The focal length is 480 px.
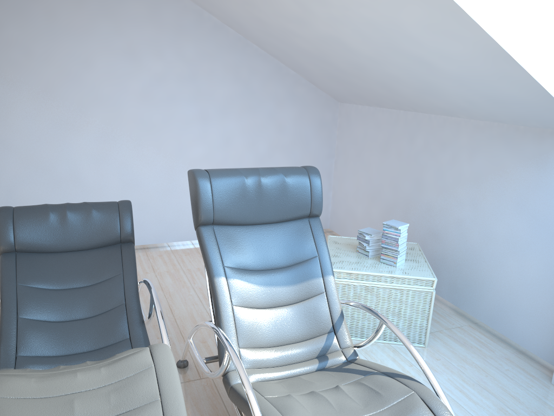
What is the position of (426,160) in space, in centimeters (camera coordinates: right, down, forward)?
(126, -40, 405)

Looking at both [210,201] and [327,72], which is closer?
[210,201]

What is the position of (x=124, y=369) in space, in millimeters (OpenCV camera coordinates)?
(-549, 582, 1728)

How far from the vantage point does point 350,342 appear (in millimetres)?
2465

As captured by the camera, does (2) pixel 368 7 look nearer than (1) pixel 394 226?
Yes

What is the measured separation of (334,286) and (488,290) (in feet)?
5.20

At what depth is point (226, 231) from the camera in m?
2.52

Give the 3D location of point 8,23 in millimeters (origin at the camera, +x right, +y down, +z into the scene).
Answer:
(-2202, -1510, 3933)

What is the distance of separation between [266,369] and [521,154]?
2214 mm

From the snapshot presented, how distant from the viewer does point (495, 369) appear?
10.1 feet

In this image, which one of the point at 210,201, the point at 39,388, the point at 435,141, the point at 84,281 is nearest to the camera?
the point at 39,388

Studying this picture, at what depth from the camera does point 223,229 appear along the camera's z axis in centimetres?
252

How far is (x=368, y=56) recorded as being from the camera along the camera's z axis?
341cm

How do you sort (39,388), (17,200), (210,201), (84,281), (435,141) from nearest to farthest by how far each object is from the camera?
(39,388) < (210,201) < (84,281) < (435,141) < (17,200)

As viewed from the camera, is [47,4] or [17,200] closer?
[47,4]

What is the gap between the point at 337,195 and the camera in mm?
5463

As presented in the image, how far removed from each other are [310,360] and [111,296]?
3.69 feet

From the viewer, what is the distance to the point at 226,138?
4911mm

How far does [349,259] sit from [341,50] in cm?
155

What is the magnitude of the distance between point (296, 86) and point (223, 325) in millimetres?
3360

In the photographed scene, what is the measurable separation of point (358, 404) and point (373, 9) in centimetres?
203

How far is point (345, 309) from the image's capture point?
3293mm

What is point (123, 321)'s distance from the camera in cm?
252
